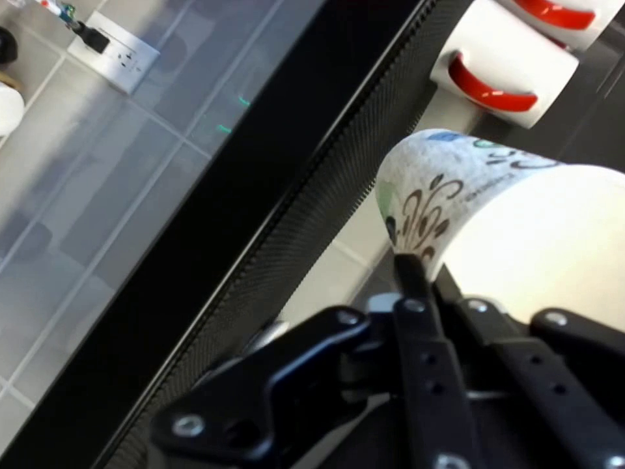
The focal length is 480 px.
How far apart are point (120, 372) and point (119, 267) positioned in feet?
1.340

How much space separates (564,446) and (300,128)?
0.221m

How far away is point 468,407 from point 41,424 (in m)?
0.271

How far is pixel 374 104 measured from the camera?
0.975 ft

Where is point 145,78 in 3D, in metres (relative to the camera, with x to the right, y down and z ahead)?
(-0.228, -0.214, 0.665)

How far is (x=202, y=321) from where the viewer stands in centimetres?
26.9

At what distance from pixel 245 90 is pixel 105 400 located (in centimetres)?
46.5

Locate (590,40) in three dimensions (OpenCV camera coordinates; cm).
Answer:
(26.5, -18.5, 44.7)

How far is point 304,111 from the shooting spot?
26.9 cm

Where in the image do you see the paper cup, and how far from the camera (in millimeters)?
[469, 196], 156 millimeters

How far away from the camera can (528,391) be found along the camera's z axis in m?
0.087

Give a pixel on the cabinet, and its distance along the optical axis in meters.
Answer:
[196, 247], 0.269 meters

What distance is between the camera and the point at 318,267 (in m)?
0.593

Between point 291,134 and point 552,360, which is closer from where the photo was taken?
point 552,360

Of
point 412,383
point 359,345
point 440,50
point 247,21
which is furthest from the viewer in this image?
point 247,21

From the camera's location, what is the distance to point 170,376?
278 mm

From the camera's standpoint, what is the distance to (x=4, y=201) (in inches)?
26.86

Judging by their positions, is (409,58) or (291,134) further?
(409,58)

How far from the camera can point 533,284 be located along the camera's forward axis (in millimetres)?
211
